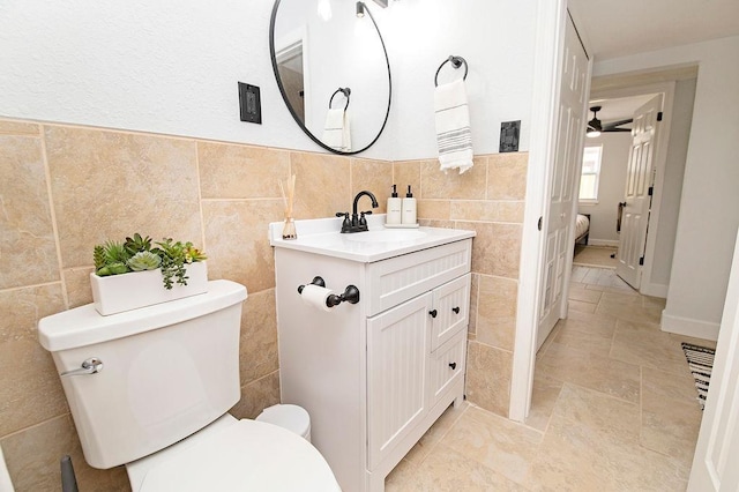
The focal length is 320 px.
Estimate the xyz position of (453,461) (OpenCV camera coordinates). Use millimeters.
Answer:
(347, 892, 1310)

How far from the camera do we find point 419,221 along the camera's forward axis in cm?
173

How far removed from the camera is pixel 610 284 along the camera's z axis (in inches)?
143

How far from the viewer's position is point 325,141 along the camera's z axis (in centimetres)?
139

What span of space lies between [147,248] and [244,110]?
57 cm

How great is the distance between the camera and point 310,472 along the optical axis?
0.73 m

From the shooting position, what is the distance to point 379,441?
1.08 meters

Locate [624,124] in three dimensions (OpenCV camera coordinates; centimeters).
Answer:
(432, -207, 536)

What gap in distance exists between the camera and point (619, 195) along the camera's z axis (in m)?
5.95

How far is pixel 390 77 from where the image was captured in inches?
67.3

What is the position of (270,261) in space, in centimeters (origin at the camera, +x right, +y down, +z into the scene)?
(-39, 6, 124)

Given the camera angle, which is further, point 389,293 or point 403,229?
point 403,229

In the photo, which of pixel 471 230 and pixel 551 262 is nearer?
pixel 471 230

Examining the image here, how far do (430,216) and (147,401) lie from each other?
1370mm

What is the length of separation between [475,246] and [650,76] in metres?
2.63

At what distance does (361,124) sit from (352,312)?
1.00 meters

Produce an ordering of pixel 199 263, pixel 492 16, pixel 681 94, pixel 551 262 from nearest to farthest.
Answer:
pixel 199 263, pixel 492 16, pixel 551 262, pixel 681 94

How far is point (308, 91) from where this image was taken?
131 centimetres

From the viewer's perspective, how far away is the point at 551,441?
1405mm

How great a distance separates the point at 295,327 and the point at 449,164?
3.25ft

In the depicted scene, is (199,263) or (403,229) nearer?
(199,263)

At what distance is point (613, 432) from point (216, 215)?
1.94 m

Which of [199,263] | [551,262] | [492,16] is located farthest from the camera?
[551,262]
